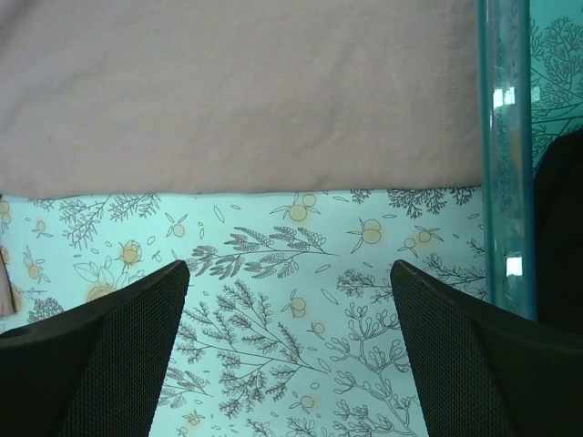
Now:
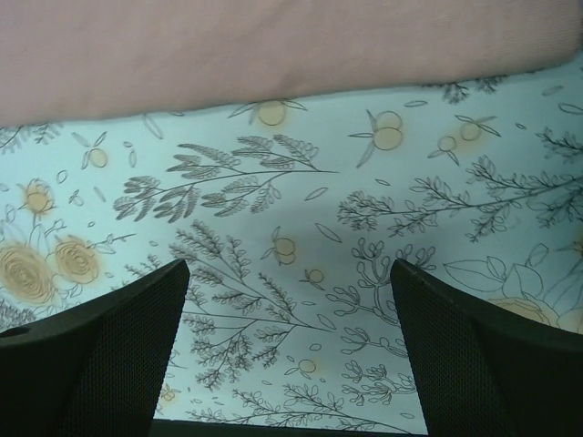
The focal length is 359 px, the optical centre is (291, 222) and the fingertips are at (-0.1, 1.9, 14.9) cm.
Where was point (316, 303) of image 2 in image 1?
[317, 349]
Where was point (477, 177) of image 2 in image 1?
[430, 266]
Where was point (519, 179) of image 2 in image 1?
[458, 270]
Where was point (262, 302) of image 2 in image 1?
[278, 345]
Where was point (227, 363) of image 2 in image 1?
[245, 394]
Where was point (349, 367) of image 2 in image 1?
[339, 405]
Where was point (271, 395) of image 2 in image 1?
[277, 426]
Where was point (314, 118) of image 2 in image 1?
[325, 219]
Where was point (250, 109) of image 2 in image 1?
[284, 209]
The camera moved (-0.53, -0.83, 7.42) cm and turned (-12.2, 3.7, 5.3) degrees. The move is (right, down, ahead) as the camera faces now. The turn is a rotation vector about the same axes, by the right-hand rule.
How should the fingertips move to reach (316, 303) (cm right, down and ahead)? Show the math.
Same point in image 1: (317, 349)
Lens distortion: small
Without the rotation = (317, 349) rotated by (12.2, -3.7, -5.3) degrees = (301, 266)
Disparity in y = 266 - 303 = -37 px
Pixels from centre = 266 - 222 = 44 px
Depth = (focal length * move down - pixels from centre * move ahead) / disparity = (359 * (-0.83) - 44 * 7.42) / (-37) = (-297.97 - 326.48) / (-37) = -624.45 / (-37) = 16.9 cm
Right of the camera = (x - centre x) * depth / focal length = (316 - 291) * 16.9 / 359 = 1.2 cm
Down from the camera = (y - centre y) * depth / focal length = (303 - 222) * 16.9 / 359 = 3.8 cm
From the fingertips = (right, down, depth) - fingertips = (1.2, 3.8, 16.9) - (-0.1, 1.9, 14.9) = (1.3, 1.9, 2.0) cm
Between the fingers? no
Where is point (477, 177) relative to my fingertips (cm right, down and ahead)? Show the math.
Same point in image 1: (430, 266)
Lens distortion: small
Without the rotation = (430, 266) rotated by (12.2, -3.7, -5.3) degrees = (404, 178)
Disparity in x = 404 - 477 = -73 px
Pixels from centre = 404 - 291 = 113 px
Depth = (focal length * move right - pixels from centre * move ahead) / disparity = (359 * (-0.53) - 113 * 7.42) / (-73) = (-190.27 - 838.46) / (-73) = -1028.73 / (-73) = 14.1 cm
Right of the camera = (x - centre x) * depth / focal length = (477 - 291) * 14.1 / 359 = 7.3 cm
Down from the camera = (y - centre y) * depth / focal length = (177 - 222) * 14.1 / 359 = -1.8 cm
From the fingertips = (right, down, depth) - fingertips = (7.3, -1.8, 14.1) - (-0.1, 1.9, 14.9) = (7.4, -3.7, -0.8) cm
Between the fingers? no
